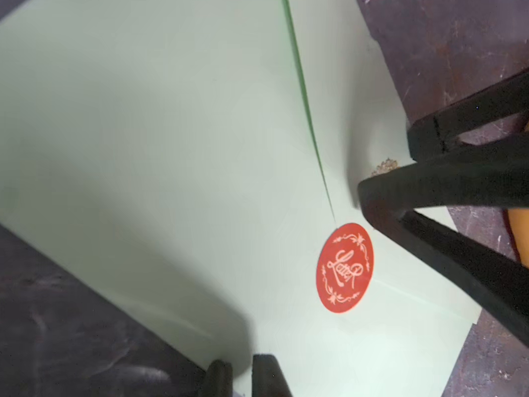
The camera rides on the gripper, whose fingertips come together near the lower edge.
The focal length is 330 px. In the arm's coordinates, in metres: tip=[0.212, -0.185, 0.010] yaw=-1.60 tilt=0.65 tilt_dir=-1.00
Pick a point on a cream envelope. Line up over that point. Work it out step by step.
Cream envelope: at (114, 124)
Spot straight below the gripper: (238, 377)
Offset right in the image ≈ -0.032 m
Offset up in the image ≈ 0.066 m
Image right, in the arm's axes = (cos(yaw), sin(yaw)) = (cos(-1.60), sin(-1.60)) = (-0.029, -1.000)
Image up, in the arm's axes = (-sin(yaw), cos(yaw)) = (1.000, -0.029)
Move = offset right * image right + offset up * image up = -0.032 * (-0.029, -1.000) + 0.066 * (1.000, -0.029) = (0.067, 0.030) m
Target = tip + move = (0.212, -0.185) + (0.067, 0.030) = (0.279, -0.155) m
Length of the move = sqrt(0.067^2 + 0.030^2) = 0.073 m
Lined up already (within 0.02 m)? 0.073 >= 0.02, so no
